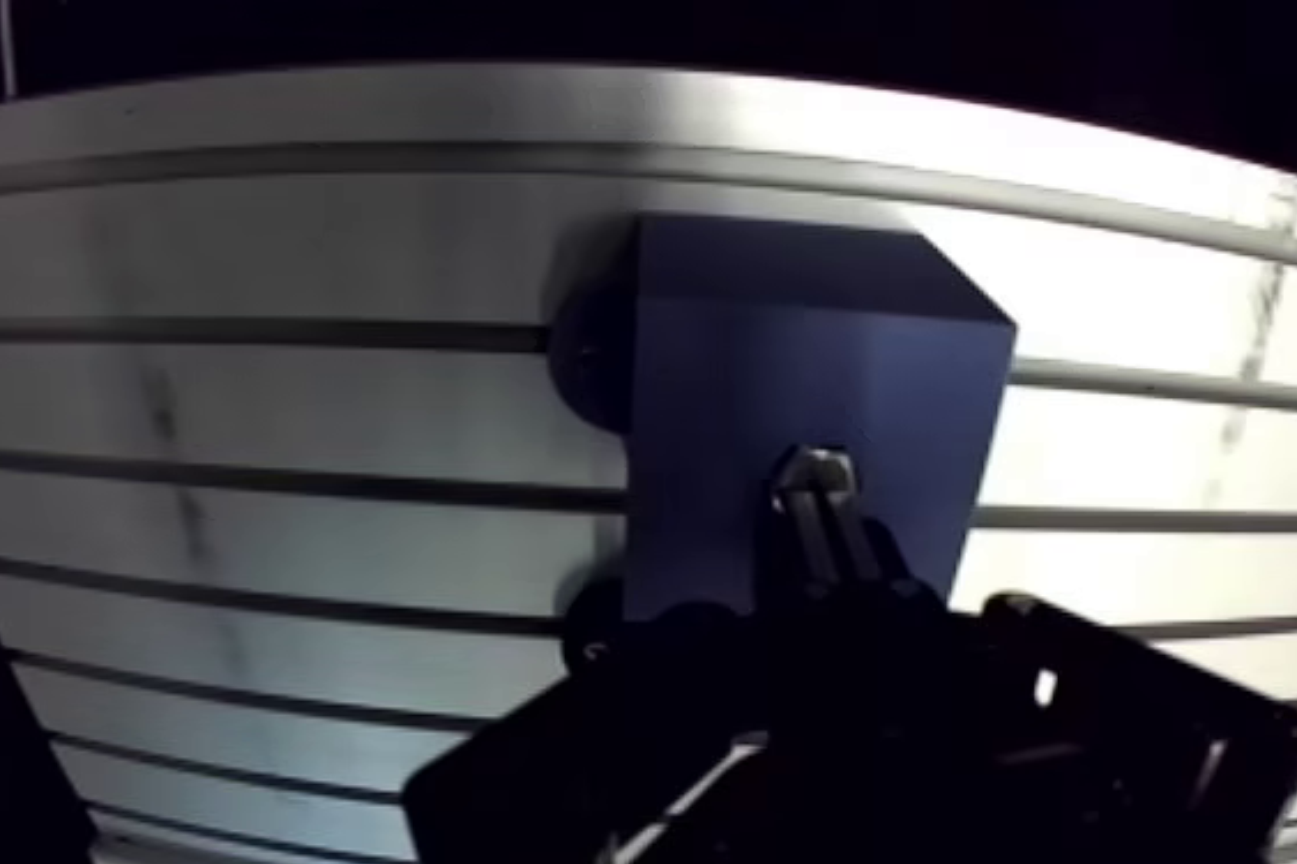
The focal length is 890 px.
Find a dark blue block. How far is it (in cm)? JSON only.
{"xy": [818, 335], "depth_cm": 16.2}
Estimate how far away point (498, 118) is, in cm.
20.8
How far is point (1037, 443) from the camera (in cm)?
25.2
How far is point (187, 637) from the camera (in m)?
0.289
